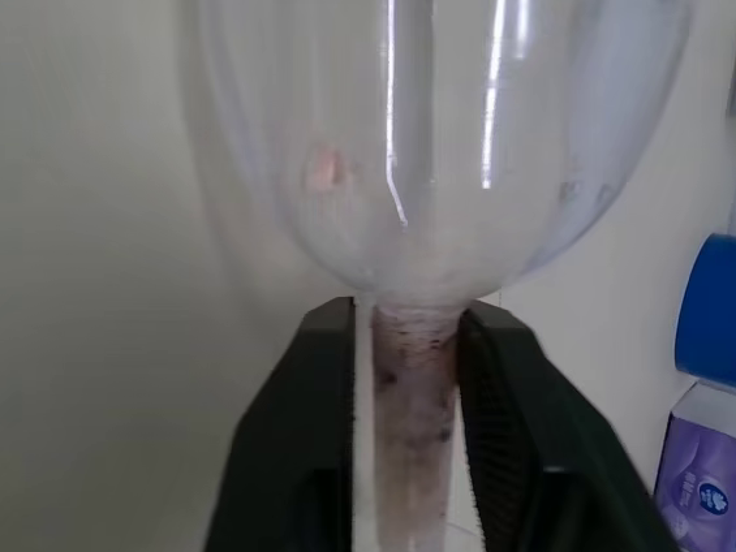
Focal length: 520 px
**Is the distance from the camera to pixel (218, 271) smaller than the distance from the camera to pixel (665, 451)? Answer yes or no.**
yes

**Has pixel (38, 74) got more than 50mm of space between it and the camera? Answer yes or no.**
yes

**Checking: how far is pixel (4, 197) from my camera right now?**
That's 69mm.

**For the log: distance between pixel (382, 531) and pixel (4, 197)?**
roughly 89mm

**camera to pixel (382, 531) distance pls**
That's 103mm.

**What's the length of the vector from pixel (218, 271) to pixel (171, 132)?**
~26mm

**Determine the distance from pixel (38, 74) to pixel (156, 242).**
Straight line: 30mm.

